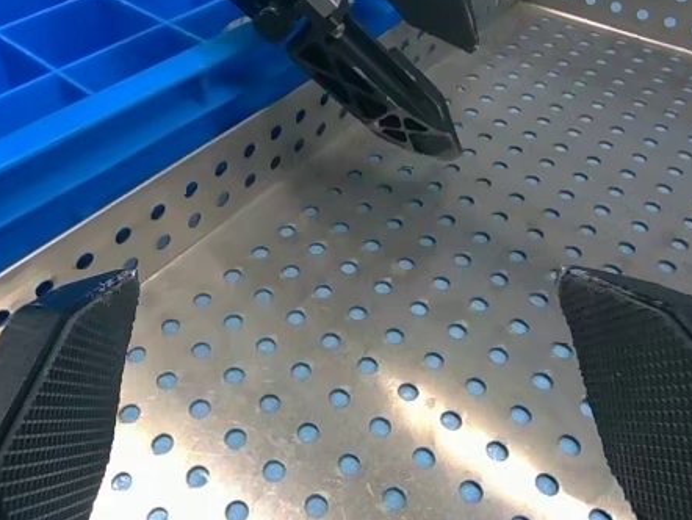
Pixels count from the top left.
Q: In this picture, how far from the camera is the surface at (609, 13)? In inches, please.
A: 15.3
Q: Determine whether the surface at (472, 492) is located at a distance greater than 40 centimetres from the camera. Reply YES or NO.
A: NO
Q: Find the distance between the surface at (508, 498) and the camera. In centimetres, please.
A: 18.9
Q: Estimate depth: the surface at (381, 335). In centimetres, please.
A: 22.5
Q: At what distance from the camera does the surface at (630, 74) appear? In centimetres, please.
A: 35.8
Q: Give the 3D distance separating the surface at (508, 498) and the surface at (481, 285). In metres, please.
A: 0.082
